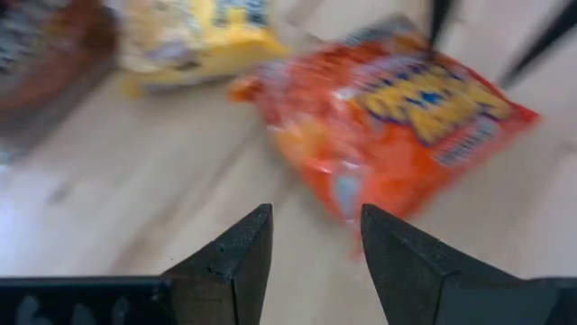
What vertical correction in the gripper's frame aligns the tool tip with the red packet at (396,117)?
1.0 inches up

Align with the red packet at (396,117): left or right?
right

